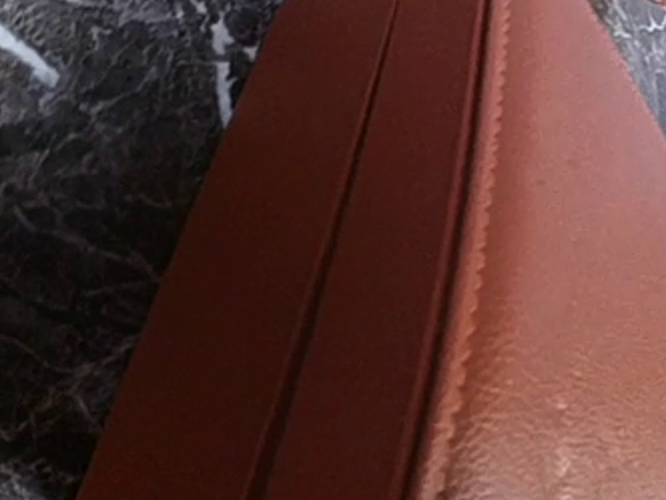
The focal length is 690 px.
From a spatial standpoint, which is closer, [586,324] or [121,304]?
[586,324]

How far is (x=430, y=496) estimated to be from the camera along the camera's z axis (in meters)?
0.089

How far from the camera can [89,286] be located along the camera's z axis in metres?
0.153

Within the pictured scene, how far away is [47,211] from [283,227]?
5.6 cm

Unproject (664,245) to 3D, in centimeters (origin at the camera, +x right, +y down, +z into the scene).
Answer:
(9.9, -0.1, 18.9)

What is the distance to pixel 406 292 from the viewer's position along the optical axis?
0.108 metres

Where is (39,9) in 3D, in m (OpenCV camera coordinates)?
(-0.072, -0.060, 0.152)

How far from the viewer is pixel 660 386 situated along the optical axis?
0.166 m

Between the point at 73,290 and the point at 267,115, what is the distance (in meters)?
0.066

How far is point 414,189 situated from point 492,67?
0.030 metres

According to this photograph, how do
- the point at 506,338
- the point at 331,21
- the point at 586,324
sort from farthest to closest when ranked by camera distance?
the point at 331,21 > the point at 586,324 > the point at 506,338

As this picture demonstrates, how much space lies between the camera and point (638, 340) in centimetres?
15.7

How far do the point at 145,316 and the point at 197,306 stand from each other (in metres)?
0.023

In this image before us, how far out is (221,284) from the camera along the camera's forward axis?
146 millimetres

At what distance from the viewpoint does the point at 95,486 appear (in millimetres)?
138

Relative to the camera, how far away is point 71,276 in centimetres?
15.1

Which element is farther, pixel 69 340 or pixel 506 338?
pixel 69 340

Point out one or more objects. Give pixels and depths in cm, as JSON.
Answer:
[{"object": "box", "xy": [478, 298], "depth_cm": 10.5}]
